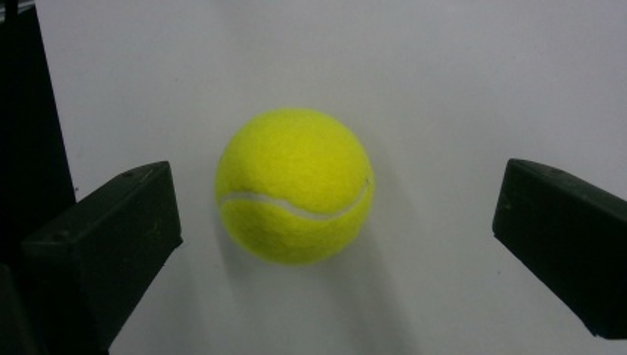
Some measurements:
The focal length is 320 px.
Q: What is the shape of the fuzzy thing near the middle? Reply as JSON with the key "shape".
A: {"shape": "sphere"}
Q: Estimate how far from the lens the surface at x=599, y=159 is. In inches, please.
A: That's 7.3 in.
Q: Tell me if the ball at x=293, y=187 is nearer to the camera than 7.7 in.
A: Yes.
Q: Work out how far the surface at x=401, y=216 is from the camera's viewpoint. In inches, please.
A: Looks like 6.7 in.
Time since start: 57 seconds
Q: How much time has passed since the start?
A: 57 seconds have passed since the start.
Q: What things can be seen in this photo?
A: There is a yellow-green tennis ball on a pale surface, two dark gripper jaws, and a black area at the left edge.
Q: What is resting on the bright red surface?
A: The surface is pale grey, not red; a tennis ball is on it.
